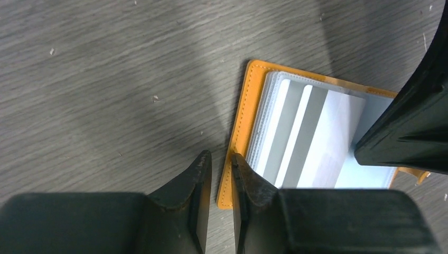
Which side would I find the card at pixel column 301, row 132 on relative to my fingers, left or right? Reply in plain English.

From the hand's current position, the card at pixel column 301, row 132 is to the right.

